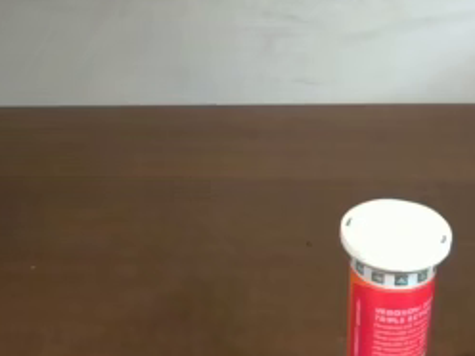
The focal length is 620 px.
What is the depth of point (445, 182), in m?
0.483
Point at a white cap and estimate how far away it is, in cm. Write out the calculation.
Location: (393, 230)
Edges: (341, 236), (451, 236)
Apparent span = 451 - 341 = 110 px
True span ≈ 3.2 cm
Distance = focal length * true span / apparent span = 620 * 3.2 / 110 = 18.0 cm
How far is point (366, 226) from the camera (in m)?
0.192
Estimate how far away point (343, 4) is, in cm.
57.5
